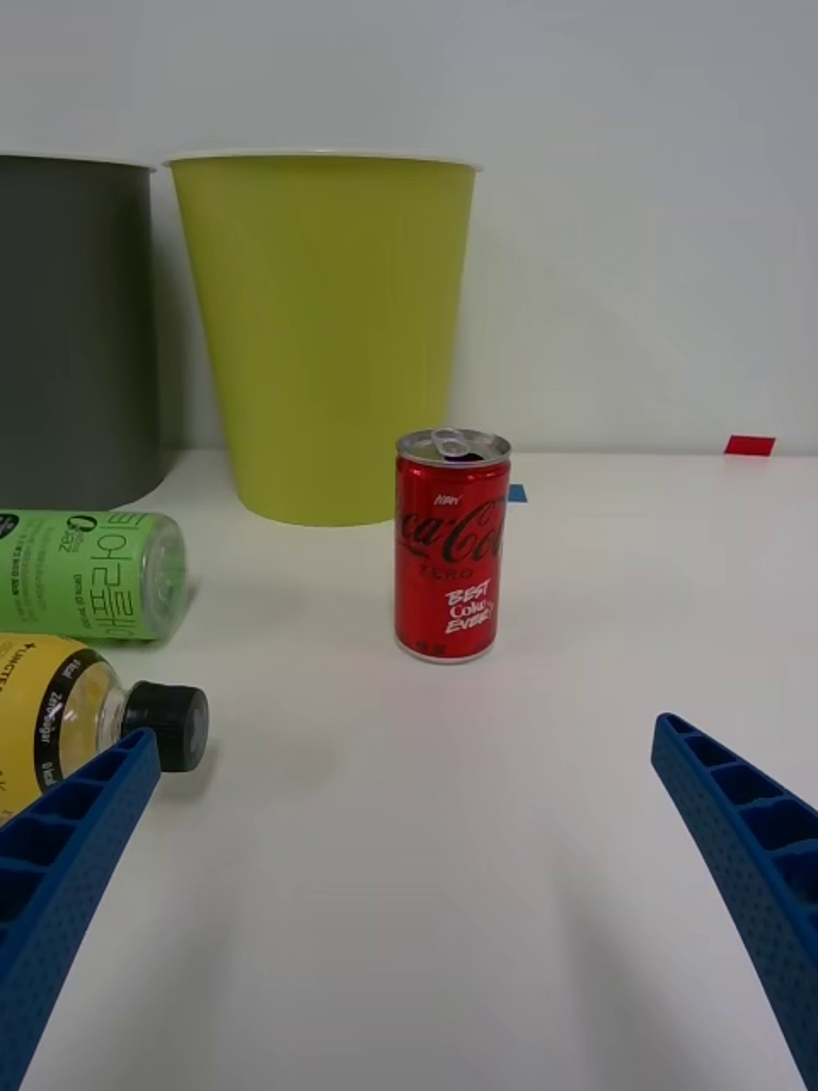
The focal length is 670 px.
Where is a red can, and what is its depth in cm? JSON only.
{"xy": [450, 517], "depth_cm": 28.8}
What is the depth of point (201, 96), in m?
0.49
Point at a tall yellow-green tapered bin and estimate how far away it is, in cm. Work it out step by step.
Pixel: (324, 316)
Opposite edges: (316, 524), (322, 154)
Size in the image = sqrt((322 - 316)^2 + (524 - 154)^2) = 370 px
True size ≈ 22.6 cm
Distance from the camera = focal length * true size / size in the image = 670 * 22.6 / 370 = 40.9 cm
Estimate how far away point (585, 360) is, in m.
0.59
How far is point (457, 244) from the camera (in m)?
0.42
